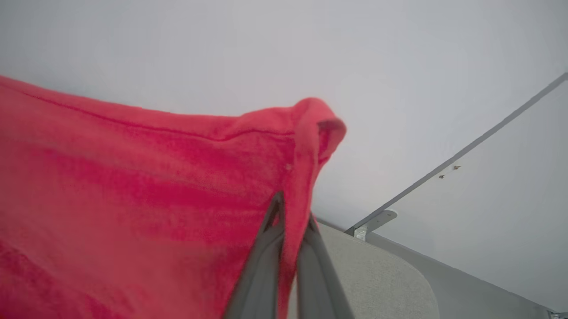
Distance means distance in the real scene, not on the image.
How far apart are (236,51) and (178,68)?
12.4cm

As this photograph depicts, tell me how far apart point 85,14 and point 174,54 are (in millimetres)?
155

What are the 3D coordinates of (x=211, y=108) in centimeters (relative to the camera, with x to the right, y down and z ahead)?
(-14.4, -10.3, 44.7)

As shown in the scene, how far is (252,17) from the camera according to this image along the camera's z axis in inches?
11.74

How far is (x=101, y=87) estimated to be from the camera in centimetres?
46.7

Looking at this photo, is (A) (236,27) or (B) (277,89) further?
(B) (277,89)

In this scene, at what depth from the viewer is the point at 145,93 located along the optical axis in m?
0.454

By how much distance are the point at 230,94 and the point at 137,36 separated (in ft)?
0.576

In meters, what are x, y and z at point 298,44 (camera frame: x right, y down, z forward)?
(0.023, -0.165, 0.311)

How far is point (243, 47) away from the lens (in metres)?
0.334

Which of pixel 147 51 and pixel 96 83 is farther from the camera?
pixel 96 83

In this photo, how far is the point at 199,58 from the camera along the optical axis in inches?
14.32

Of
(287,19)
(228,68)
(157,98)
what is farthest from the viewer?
(157,98)

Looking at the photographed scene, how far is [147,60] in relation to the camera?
0.390m

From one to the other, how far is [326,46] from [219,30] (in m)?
0.158

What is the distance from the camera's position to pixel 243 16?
30.0cm

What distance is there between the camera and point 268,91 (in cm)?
38.4
